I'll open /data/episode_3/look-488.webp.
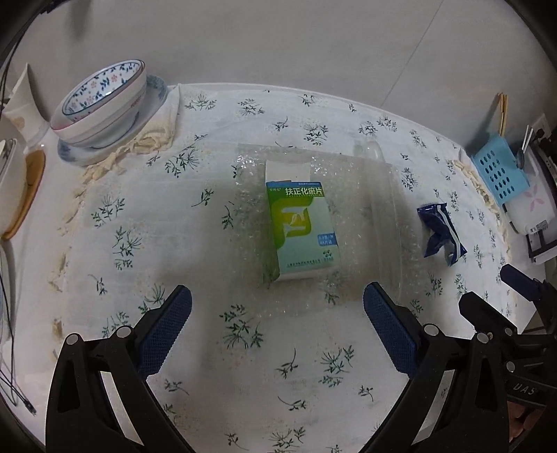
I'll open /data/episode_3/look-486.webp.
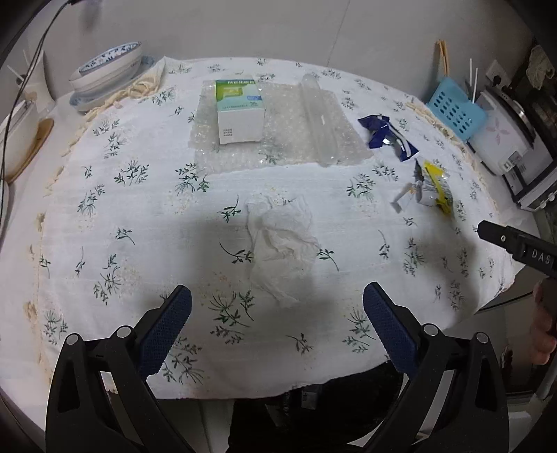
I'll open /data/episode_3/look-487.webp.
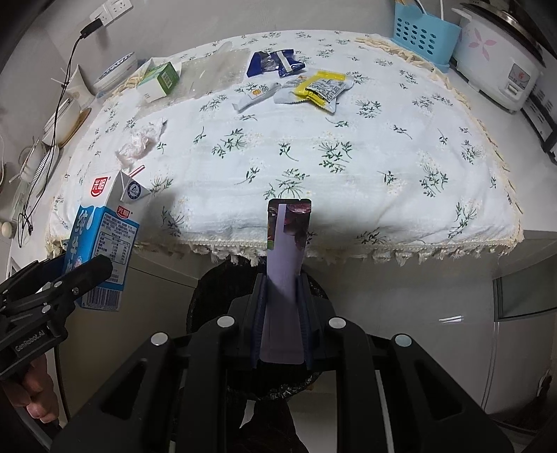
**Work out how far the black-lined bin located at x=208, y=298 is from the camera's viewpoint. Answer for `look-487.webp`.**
404 mm.

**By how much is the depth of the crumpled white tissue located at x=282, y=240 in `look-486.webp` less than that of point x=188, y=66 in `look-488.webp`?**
57 mm.

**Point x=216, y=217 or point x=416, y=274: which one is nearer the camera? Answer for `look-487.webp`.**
Point x=216, y=217.

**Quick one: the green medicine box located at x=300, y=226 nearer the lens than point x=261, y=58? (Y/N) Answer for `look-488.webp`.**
Y.

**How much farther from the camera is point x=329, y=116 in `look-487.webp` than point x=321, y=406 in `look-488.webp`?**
81 mm.

